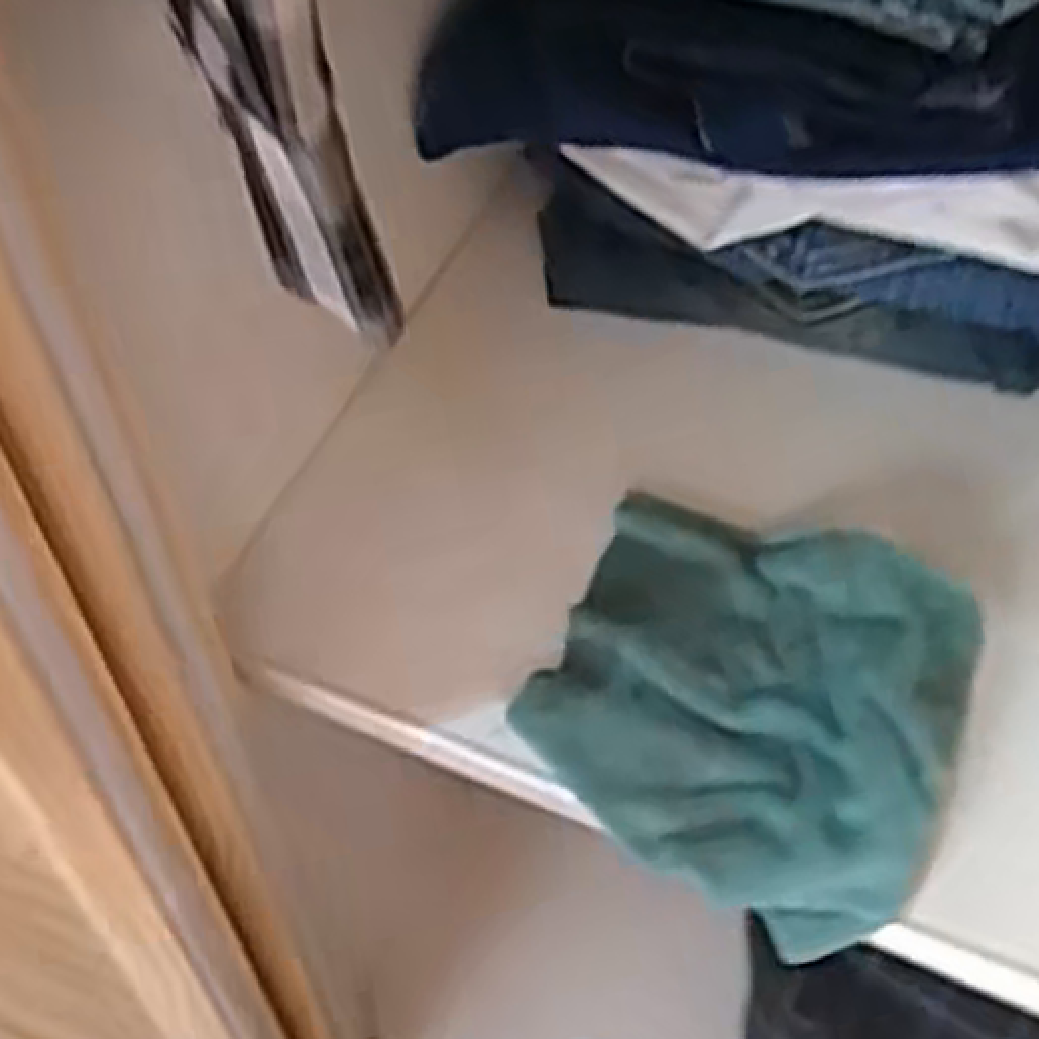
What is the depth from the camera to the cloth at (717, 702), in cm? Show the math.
Edge pixels: (573, 608), (944, 811)
Actual span across the view ≈ 15.1 cm
Span in the image = √((944 - 573)² + (811 - 608)²) = 423 px
Focal length ≈ 1590 px
Depth = focal length × actual span / span in the image = 1590 × 15.1 / 423 = 56.8 cm
